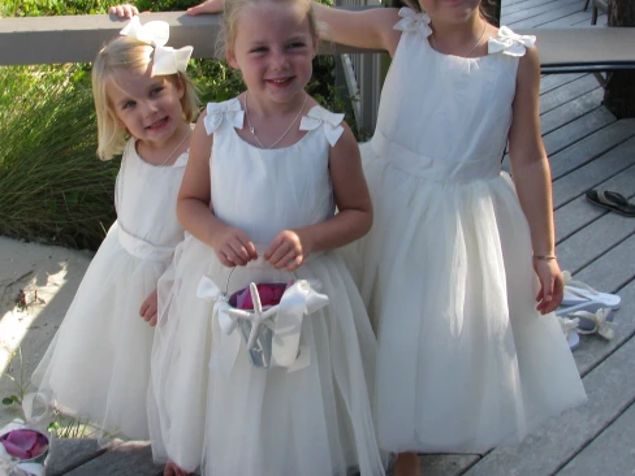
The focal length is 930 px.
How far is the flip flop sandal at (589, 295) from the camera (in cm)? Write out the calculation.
Edges: (562, 299), (621, 299)
Actual size: about 18.8 cm
Apparent size = 621 - 562 = 59 px
Distance = focal length * actual size / apparent size = 930 * 18.8 / 59 = 296.3 cm
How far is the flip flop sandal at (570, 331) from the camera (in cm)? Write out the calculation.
Edges: (561, 316), (575, 349)
Actual size: about 10.8 cm
Apparent size = sqrt((575 - 561)^2 + (349 - 316)^2) = 36 px
Distance = focal length * actual size / apparent size = 930 * 10.8 / 36 = 279.0 cm
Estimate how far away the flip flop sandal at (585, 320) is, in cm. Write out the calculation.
Edges: (558, 316), (611, 323)
Actual size: about 16.4 cm
Apparent size = sqrt((611 - 558)^2 + (323 - 316)^2) = 53 px
Distance = focal length * actual size / apparent size = 930 * 16.4 / 53 = 287.8 cm
